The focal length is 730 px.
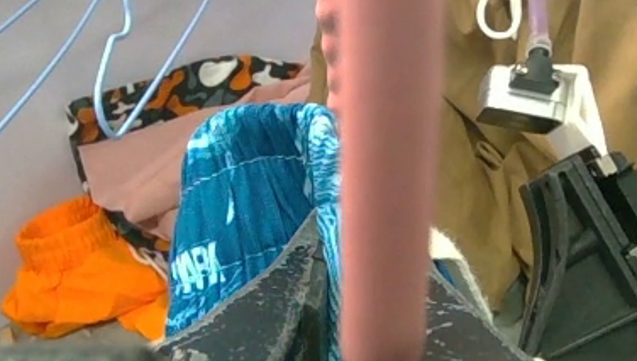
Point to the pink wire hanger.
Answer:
(385, 66)

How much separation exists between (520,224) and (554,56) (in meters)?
0.178

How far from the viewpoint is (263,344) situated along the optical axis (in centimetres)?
8.3

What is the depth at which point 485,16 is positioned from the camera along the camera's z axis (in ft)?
2.014

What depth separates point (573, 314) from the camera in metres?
0.335

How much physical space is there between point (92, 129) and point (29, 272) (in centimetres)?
15.8

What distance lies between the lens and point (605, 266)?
332 mm

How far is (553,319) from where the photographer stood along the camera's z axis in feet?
1.106

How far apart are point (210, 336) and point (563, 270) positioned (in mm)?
282

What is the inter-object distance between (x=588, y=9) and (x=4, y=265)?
2.100 feet

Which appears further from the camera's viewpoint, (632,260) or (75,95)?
(75,95)

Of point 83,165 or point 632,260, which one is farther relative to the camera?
point 83,165

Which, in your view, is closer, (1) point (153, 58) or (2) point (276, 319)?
(2) point (276, 319)

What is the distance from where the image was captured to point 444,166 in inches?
28.05

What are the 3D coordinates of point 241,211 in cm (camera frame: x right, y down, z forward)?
(-1.5, 0.6, 15.6)

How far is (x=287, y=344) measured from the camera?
0.260 ft

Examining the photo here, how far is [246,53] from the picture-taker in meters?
0.911

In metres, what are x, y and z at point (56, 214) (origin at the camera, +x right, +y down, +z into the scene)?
(-0.270, 0.034, 0.801)
